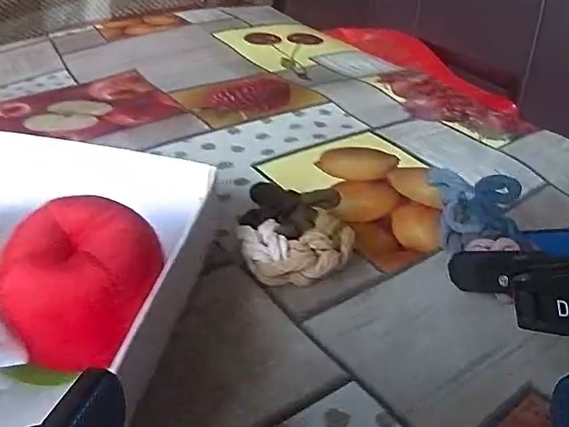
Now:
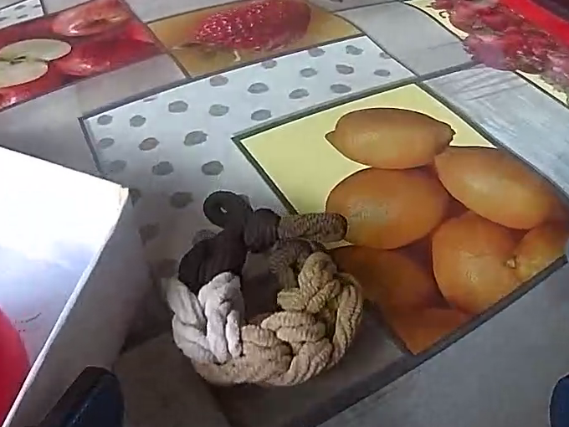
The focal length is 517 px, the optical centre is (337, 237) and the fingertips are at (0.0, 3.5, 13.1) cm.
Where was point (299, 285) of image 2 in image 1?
[317, 225]
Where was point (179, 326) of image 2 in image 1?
[249, 244]
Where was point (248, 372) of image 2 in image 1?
[293, 265]
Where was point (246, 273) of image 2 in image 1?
[282, 223]
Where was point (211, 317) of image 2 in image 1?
[269, 238]
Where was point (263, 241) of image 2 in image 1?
[289, 207]
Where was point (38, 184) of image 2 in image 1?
[148, 172]
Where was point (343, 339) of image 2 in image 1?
[346, 251]
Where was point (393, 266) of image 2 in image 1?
[367, 230]
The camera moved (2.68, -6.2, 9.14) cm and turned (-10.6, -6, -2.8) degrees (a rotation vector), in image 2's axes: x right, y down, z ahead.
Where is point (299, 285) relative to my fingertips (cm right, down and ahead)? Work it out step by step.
Match in image 1: (317, 225)
Lens distortion: small
Without the rotation = (317, 225) rotated by (10.6, 6, 2.8) degrees = (375, 128)
Parallax in y = 128 - 285 = -157 px
Pixels from centre = 128 - 237 = -109 px
Depth = (focal length * move down - pixels from centre * move ahead) / parallax = (517 * (-6.2) - (-109) * 9.14) / (-157) = (-3205.4 - (-996.26)) / (-157) = -2209.14 / (-157) = 14.1 cm
Right of the camera = (x - centre x) * depth / focal length = (299 - 337) * 14.1 / 517 = -1.0 cm
Down from the camera = (y - centre y) * depth / focal length = (285 - 237) * 14.1 / 517 = 1.3 cm
From the fingertips = (right, down, depth) - fingertips = (-1.0, 1.3, 14.1) - (0.0, 3.5, 13.1) = (-1.0, -2.2, 1.0) cm
Would closing now pinch that exact spot? no
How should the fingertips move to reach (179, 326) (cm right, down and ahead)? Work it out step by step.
Match in image 1: (249, 244)
Lens distortion: small
Without the rotation = (249, 244) rotated by (10.6, 6, 2.8) degrees = (305, 145)
Parallax in y = 145 - 326 = -181 px
Pixels from centre = 145 - 237 = -92 px
Depth = (focal length * move down - pixels from centre * move ahead) / parallax = (517 * (-6.2) - (-92) * 9.14) / (-181) = (-3205.4 - (-840.88)) / (-181) = -2364.52 / (-181) = 13.1 cm
Right of the camera ≈ -4.2 cm
Down from the camera ≈ 2.4 cm
From the fingertips = (right, down, depth) - fingertips = (-4.2, 2.4, 13.1) - (0.0, 3.5, 13.1) = (-4.2, -1.1, 0.0) cm
Would closing now pinch that exact spot? maybe
